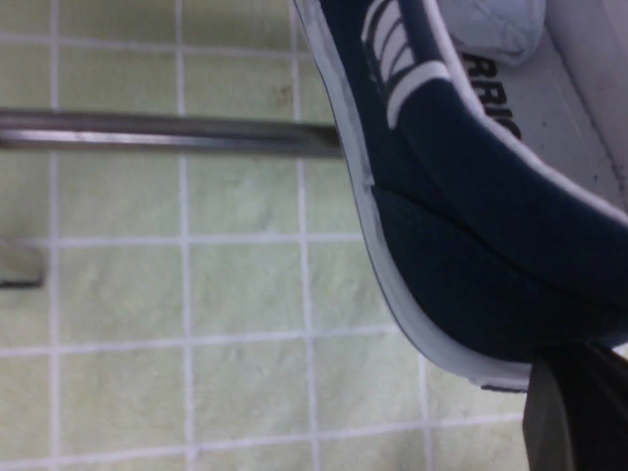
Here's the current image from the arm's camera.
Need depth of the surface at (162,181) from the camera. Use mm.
Around 243 mm
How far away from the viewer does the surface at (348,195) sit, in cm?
Around 25.5 cm
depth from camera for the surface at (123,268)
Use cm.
Around 23.5 cm
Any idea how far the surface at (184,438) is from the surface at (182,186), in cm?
Around 9.9 cm
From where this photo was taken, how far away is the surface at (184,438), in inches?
Around 9.0 in
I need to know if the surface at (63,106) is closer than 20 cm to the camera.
No
